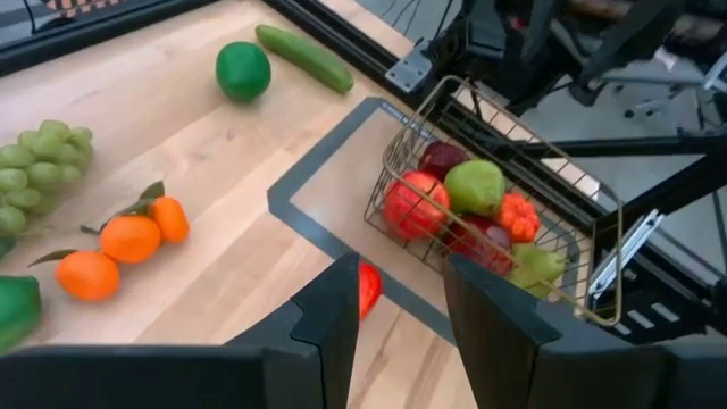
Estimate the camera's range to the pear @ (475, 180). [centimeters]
43.2
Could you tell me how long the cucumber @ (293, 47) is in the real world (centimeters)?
16.3
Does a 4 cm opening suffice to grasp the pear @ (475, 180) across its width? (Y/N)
N
